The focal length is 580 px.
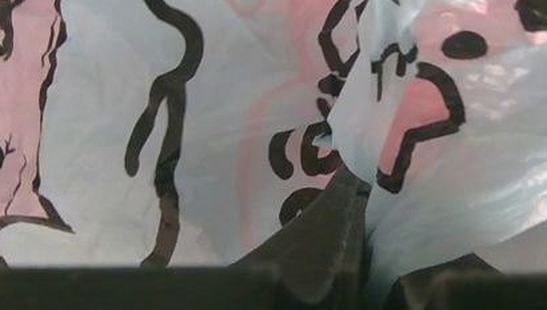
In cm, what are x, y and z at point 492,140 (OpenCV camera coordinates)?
(3.6, -0.2, 9.1)

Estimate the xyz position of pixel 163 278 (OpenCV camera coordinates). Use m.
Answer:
(-0.006, 0.007, 0.036)

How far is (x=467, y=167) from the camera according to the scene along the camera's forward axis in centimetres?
9.1

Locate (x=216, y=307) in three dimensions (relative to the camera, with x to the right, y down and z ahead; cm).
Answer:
(-0.3, 0.9, 3.5)

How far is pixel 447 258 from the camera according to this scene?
0.279ft

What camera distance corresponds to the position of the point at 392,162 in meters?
0.098

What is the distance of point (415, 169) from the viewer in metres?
0.095

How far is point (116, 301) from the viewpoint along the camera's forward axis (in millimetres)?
36

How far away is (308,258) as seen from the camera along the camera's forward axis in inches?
3.32

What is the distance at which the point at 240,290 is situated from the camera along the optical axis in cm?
3.7

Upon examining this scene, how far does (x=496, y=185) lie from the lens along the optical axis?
0.090m

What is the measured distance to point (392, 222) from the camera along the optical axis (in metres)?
0.094
